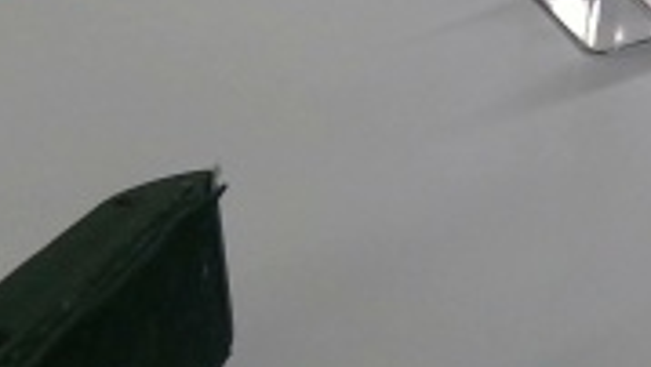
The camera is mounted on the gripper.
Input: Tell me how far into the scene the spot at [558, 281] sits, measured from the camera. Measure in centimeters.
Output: 23.6 cm
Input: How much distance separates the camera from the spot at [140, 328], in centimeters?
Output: 8.0 cm
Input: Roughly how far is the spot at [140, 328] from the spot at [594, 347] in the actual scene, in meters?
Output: 0.170 m
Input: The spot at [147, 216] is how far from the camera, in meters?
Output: 0.086 m
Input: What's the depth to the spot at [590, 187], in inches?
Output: 10.3 in
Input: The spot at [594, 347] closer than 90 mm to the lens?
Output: No
